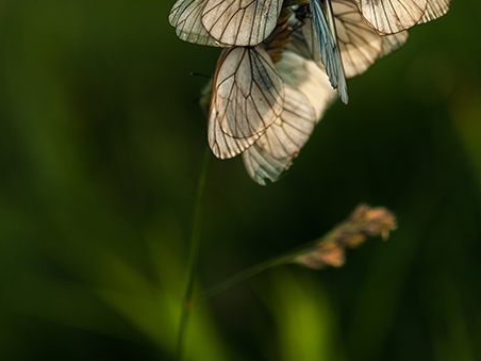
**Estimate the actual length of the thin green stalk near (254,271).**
3.7cm

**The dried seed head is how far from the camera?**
25.8cm

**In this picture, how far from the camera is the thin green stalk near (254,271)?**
25.0cm

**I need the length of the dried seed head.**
3.1cm

